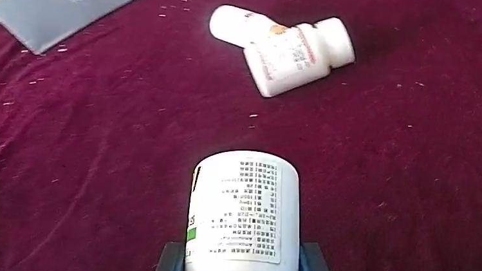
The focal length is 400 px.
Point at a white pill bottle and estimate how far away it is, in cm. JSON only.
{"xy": [244, 230], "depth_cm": 10.2}
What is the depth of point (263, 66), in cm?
22.4
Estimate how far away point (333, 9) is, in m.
0.280
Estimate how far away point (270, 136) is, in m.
0.234
